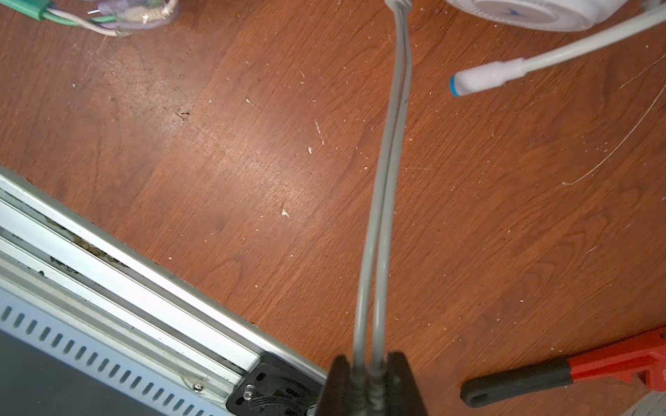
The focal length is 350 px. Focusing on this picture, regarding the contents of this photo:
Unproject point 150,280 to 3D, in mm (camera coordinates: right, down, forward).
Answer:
(-157, 57, 329)

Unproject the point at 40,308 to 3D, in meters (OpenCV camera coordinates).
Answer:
(-0.254, 0.080, 0.341)

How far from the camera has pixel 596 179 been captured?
27.2 cm

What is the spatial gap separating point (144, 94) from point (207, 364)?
0.790ft

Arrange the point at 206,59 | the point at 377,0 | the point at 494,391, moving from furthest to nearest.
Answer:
the point at 494,391 > the point at 206,59 > the point at 377,0

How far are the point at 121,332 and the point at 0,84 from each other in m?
0.21

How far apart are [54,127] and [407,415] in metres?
0.32

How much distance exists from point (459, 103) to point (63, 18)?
0.26 m

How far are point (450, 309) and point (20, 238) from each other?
37.6cm

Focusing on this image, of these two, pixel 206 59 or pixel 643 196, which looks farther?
pixel 643 196

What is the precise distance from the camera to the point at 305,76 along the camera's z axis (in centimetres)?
25.4

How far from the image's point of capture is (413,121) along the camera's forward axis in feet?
0.86

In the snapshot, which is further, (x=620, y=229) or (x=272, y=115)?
(x=620, y=229)

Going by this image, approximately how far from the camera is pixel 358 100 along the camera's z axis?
25.8 centimetres

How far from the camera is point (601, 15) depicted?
0.426 feet

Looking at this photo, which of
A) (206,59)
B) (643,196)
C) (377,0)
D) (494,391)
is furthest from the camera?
(494,391)

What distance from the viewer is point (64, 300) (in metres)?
0.34

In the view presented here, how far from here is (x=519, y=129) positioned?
259 mm

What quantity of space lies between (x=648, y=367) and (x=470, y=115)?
29.8 centimetres

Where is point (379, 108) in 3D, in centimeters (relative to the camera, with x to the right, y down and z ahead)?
(3.7, -7.2, 25.9)

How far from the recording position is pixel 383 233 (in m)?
0.09

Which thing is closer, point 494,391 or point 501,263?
point 501,263

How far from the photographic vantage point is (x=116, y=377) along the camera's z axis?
369 mm
